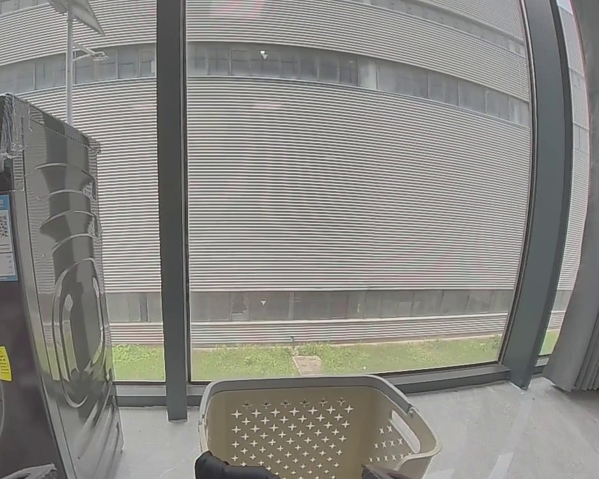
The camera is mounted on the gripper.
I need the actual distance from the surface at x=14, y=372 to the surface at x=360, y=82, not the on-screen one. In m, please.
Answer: 1.187
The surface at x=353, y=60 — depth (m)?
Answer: 1.068
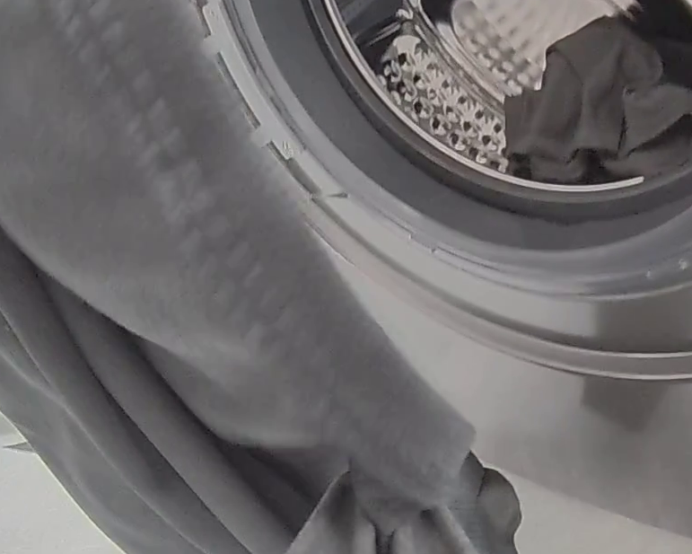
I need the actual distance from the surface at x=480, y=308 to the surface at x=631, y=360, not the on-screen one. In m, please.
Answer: 0.108
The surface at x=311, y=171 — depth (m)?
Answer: 0.357
